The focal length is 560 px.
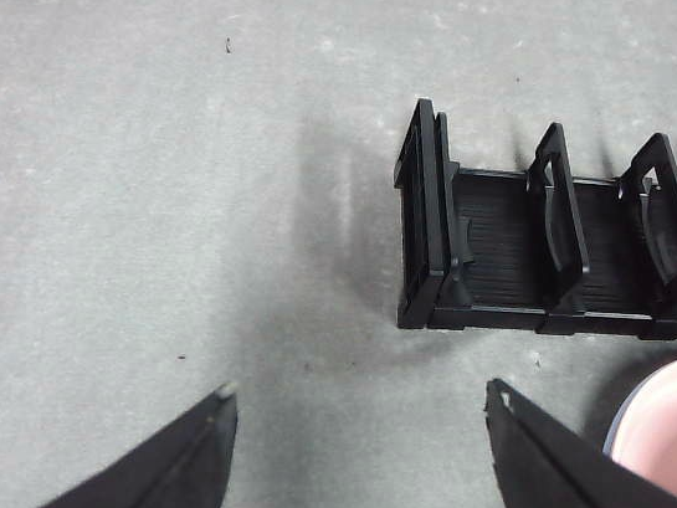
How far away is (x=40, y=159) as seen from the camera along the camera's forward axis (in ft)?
1.268

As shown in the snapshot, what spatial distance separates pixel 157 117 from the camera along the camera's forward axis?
412 millimetres

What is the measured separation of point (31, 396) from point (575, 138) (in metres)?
0.414

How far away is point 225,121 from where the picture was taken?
0.417 m

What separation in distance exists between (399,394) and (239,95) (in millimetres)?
250

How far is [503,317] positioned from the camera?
34.7cm

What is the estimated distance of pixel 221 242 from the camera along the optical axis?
14.57 inches

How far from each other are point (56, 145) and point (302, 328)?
0.210 m

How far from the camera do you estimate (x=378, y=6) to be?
49.1 centimetres

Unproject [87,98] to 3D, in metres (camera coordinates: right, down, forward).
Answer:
(-0.178, -0.110, 0.414)

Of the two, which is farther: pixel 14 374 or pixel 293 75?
pixel 293 75

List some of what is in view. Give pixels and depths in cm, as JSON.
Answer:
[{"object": "black rack", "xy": [553, 257], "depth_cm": 34.7}]

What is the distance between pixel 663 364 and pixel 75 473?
35.7 centimetres

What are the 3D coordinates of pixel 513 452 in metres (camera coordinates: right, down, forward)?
(0.032, 0.036, 0.101)

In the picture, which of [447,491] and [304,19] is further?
[304,19]

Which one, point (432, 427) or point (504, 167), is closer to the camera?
point (432, 427)

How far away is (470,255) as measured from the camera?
369 mm

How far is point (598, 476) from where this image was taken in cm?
8.0
